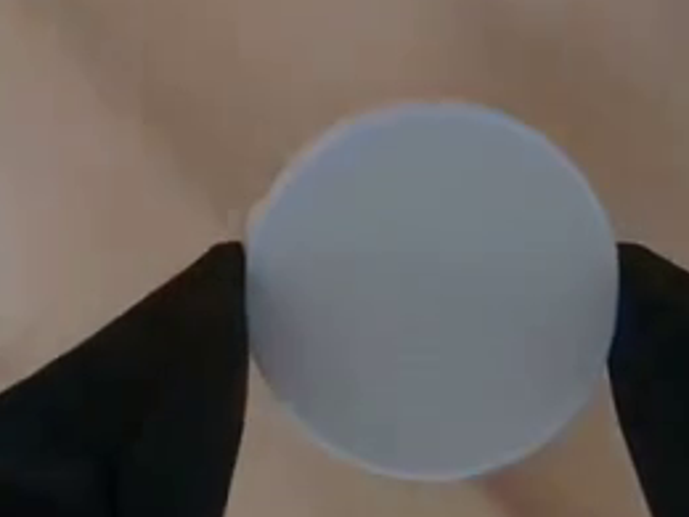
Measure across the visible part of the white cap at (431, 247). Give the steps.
Physical size ≈ 4.5 cm
Endpoints: (431, 104), (431, 478)
Size in the image = 478 − 104 = 374 px
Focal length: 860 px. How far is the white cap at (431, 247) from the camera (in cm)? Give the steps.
Distance from the camera = focal length × physical size ÷ size in the image = 860 × 4.5 ÷ 374 = 10.3 cm
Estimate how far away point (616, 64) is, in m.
0.174
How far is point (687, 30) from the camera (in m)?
0.171
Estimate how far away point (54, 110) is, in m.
0.198
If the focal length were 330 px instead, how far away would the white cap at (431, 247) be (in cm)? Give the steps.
Distance from the camera = focal length × physical size ÷ size in the image = 330 × 4.5 ÷ 374 = 4.0 cm
